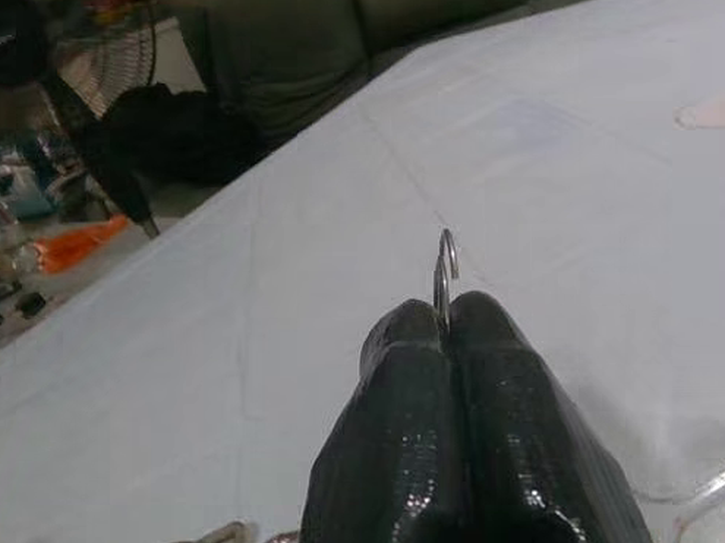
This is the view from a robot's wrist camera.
What distance separates the spot at (324, 476) from the camera, in millimetres? 63 mm
What distance separates the spot at (686, 486) from the camera, in millimetres? 139 mm
What distance separates the spot at (384, 152) from the camera, in millimetres? 458 mm
What distance separates the spot at (37, 16) from the camera, in millimetres? 894 mm
What distance separates the spot at (94, 161) from the camera, in millimetres? 1086 mm
What distance separates the spot at (182, 473) from the camera, in millimetres? 217 mm
